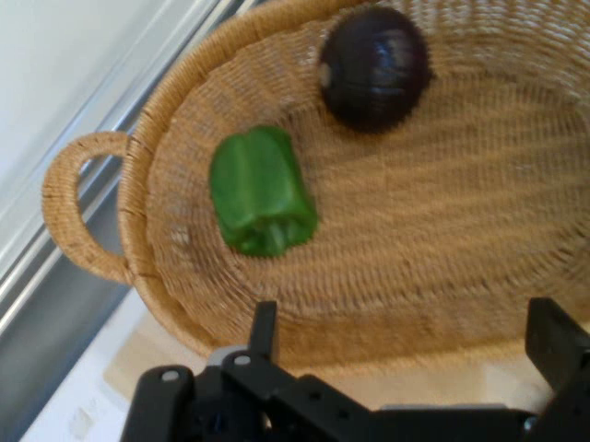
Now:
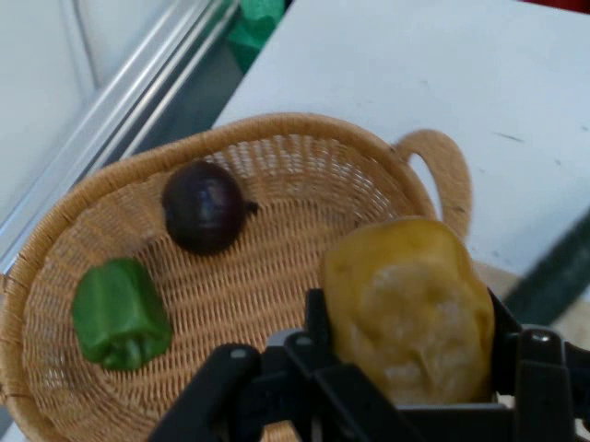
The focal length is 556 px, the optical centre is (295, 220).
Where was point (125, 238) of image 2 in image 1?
[261, 103]
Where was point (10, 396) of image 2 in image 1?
[138, 275]
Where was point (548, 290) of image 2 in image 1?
out of view
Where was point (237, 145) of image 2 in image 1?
out of view
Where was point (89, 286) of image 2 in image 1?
[230, 156]
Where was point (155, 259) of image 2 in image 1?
[295, 131]
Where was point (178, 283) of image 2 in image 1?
[323, 163]
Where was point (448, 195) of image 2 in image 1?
out of view
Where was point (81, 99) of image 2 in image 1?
out of view
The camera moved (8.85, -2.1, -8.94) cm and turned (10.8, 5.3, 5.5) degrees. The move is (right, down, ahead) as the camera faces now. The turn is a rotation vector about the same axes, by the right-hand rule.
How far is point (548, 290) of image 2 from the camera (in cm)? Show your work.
Same point in image 1: out of view, so can't triangulate
Depth ≈ 40.4 cm
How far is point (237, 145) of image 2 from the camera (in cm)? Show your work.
Same point in image 1: out of view, so can't triangulate
Depth ≈ 50.4 cm
